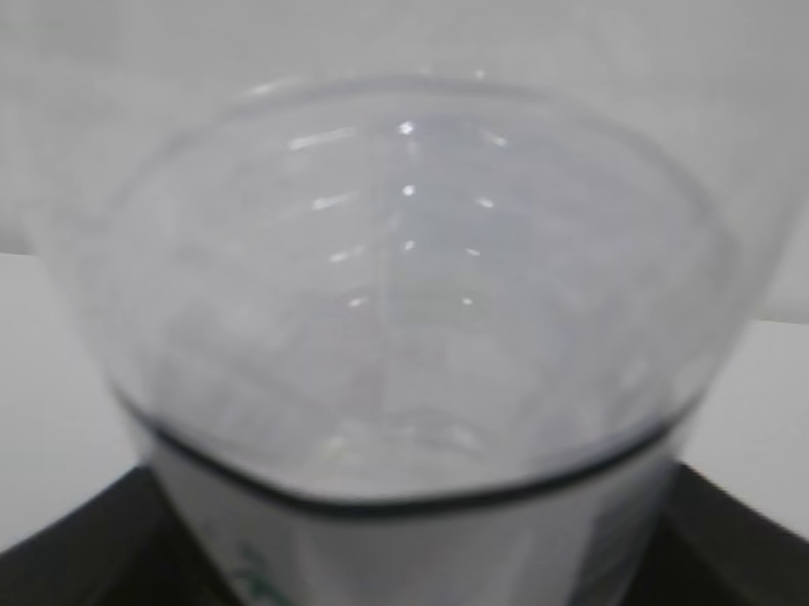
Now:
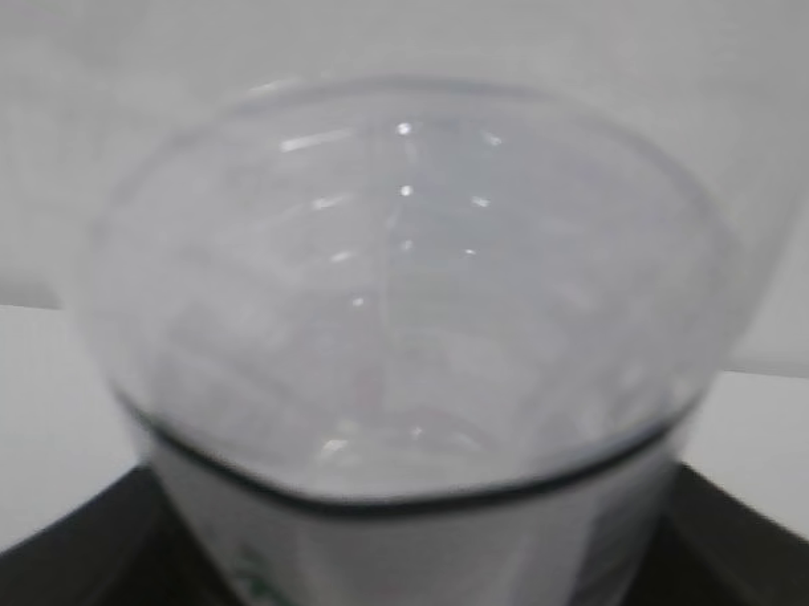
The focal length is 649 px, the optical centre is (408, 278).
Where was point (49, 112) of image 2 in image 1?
[59, 61]
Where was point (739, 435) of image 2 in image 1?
[753, 383]
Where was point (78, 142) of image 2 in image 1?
[90, 92]
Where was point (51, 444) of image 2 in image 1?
[76, 391]
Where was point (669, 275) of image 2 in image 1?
[687, 223]
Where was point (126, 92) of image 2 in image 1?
[135, 39]
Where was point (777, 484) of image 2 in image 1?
[790, 431]
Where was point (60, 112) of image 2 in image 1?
[70, 60]
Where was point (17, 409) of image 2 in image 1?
[43, 357]
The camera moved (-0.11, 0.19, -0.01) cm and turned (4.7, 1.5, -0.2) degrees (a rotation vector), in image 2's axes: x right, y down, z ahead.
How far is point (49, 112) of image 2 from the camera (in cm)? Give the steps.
In image 1: (59, 61)
Lens distortion: small
Without the rotation = (59, 61) rotated by (-4.7, -1.5, 0.2) degrees = (46, 115)
Parallax in x = 46 - 49 = -3 px, too small to triangulate
Estimated depth ≈ 34.8 cm
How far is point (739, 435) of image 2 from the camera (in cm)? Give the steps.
In image 1: (753, 383)
Lens distortion: small
Without the rotation = (753, 383) rotated by (-4.7, -1.5, 0.2) degrees = (737, 438)
Parallax in y = 438 - 435 = 3 px, too small to triangulate
Estimated depth ≈ 34.7 cm
